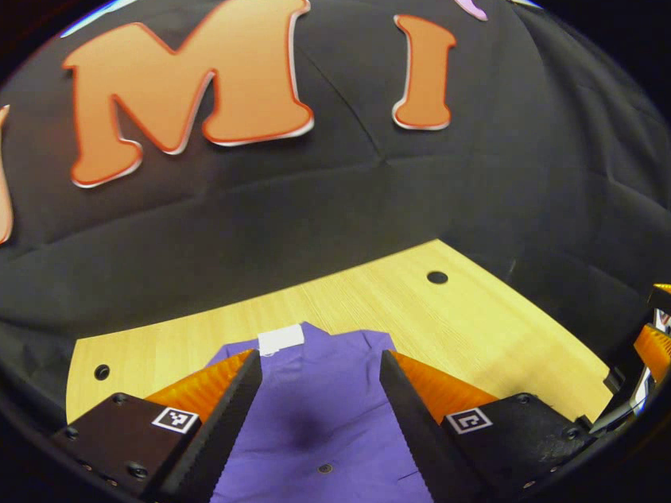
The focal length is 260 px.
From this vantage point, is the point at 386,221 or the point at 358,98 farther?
the point at 386,221

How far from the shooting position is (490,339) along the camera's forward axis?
1.363 feet

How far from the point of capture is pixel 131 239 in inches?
14.03

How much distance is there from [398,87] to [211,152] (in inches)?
13.38

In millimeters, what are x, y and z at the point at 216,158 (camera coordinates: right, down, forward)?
(-181, -165, 339)

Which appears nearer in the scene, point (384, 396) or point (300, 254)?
point (384, 396)

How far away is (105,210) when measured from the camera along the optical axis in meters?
0.296

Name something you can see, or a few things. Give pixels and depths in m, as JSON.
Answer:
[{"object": "white tag", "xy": [280, 338], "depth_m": 0.465}, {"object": "purple button-up garment", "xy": [321, 418], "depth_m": 0.310}, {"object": "wooden table", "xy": [489, 330], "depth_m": 0.438}]

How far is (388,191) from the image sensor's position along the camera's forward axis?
509mm

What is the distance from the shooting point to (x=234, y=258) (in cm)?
48.5

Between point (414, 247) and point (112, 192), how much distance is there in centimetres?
72.2

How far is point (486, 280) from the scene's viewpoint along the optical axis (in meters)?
0.584

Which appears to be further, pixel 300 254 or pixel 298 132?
pixel 300 254

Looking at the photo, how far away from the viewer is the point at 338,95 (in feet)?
1.092

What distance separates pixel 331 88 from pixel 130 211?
40.0cm

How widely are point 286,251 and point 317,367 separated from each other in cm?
27.0

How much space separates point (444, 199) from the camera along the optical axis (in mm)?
594

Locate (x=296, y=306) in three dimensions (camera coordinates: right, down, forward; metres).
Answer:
(-0.088, 0.141, 0.559)
